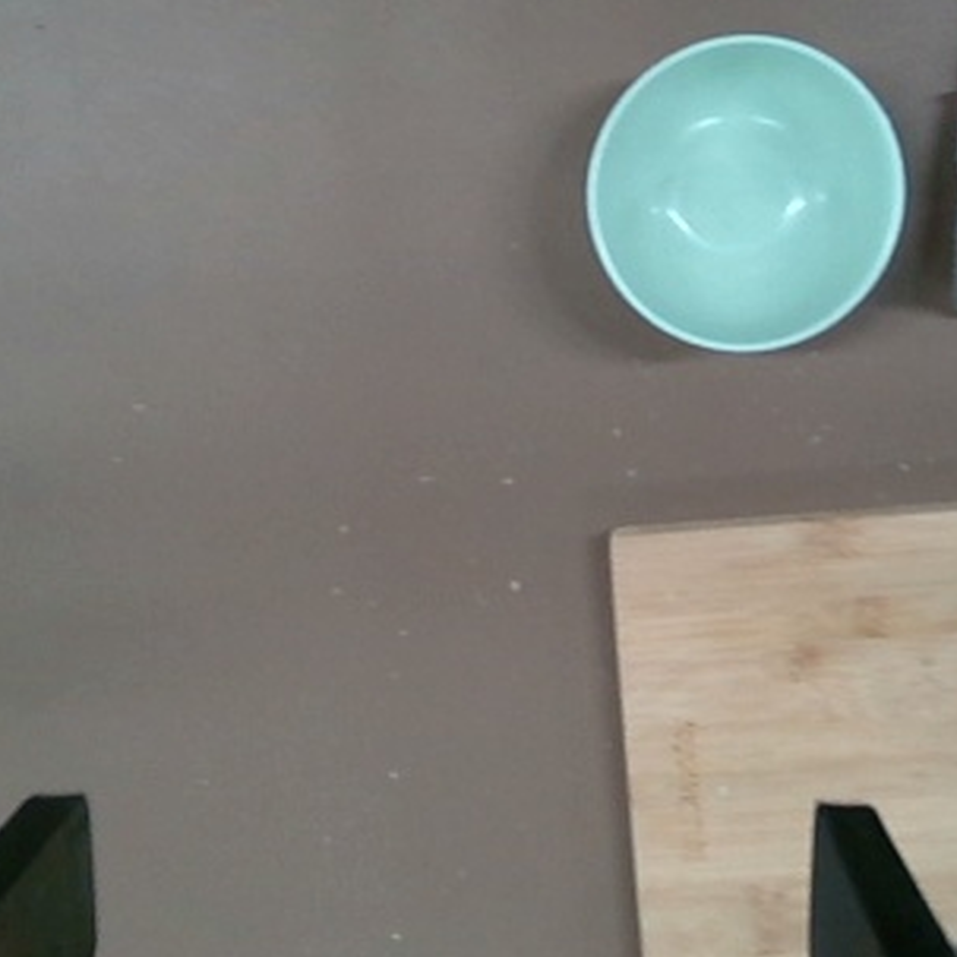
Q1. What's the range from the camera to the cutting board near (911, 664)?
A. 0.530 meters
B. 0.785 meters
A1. A

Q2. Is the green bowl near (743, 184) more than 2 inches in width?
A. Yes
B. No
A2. A

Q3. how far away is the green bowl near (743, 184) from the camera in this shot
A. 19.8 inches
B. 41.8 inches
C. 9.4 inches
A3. A

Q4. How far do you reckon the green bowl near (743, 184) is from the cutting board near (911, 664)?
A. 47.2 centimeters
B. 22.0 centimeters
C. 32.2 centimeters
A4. B

